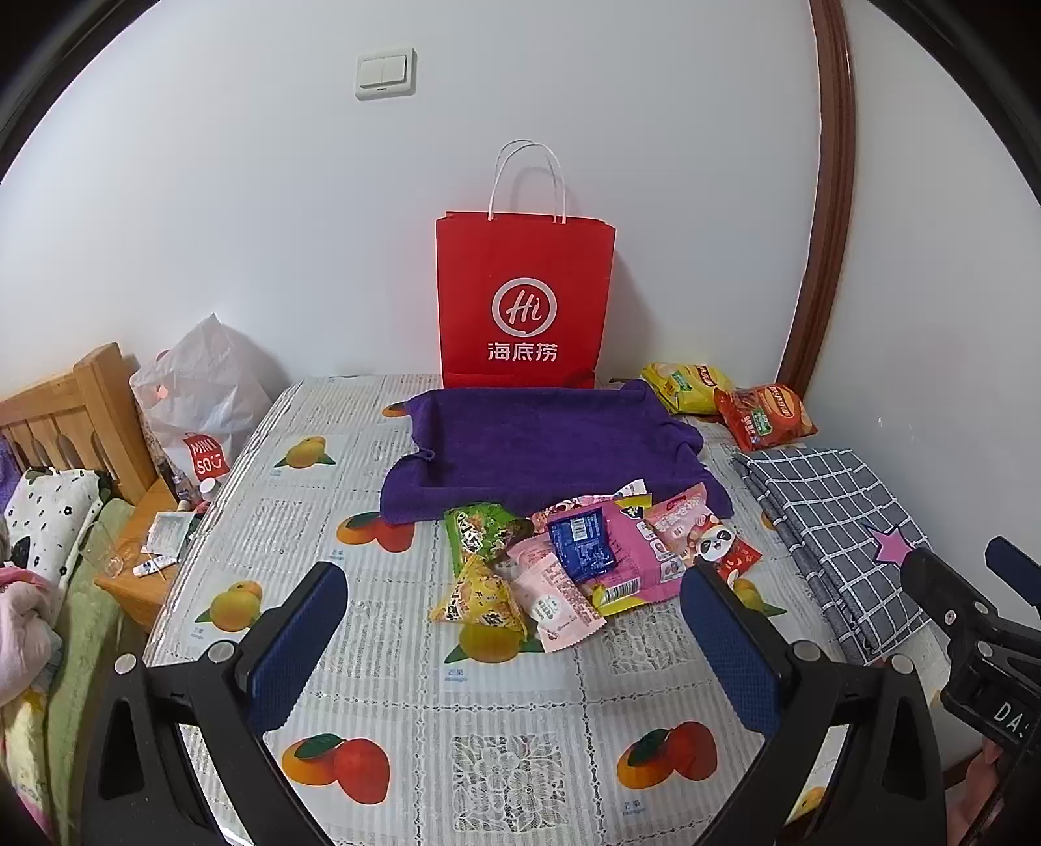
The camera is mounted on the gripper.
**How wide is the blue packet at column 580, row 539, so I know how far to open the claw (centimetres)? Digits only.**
4.7

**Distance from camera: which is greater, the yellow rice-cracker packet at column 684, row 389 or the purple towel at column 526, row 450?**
yellow rice-cracker packet

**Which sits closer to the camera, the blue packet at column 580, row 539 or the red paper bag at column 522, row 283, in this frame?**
blue packet

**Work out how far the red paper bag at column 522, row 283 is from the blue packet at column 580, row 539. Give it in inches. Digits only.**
12.7

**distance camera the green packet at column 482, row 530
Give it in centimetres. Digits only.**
35.5

